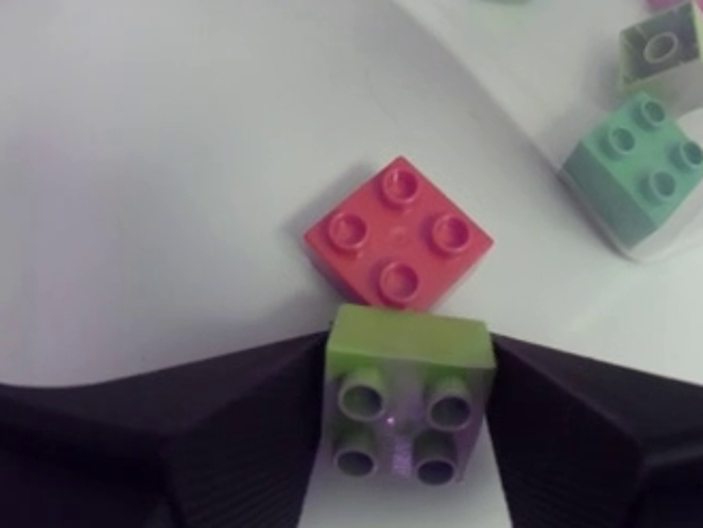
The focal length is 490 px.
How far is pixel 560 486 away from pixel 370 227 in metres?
0.065

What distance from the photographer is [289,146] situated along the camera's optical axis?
5.44 inches

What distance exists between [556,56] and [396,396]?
0.125m

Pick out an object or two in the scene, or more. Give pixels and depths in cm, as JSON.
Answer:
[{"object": "loose red brick", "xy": [398, 234], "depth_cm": 10.8}, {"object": "green brick", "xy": [642, 165], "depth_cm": 10.8}, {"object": "lime brick", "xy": [409, 400], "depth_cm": 11.4}]

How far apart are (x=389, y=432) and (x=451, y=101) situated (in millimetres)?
98

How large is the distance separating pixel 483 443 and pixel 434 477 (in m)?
0.016

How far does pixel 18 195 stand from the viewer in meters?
0.137

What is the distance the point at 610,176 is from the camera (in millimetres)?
109

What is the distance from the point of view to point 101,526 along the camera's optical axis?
4.4 cm

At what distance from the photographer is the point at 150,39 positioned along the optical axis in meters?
0.155

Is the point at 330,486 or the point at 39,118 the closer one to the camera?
the point at 330,486

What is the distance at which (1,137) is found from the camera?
0.145 m

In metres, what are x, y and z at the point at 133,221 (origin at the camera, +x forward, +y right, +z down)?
(0.132, -0.064, -0.011)

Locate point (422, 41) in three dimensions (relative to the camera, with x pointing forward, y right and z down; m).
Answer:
(0.151, 0.023, -0.075)

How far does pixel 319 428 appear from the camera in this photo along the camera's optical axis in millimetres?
121

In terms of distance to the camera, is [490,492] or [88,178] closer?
[490,492]

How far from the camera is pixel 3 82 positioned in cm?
15.4
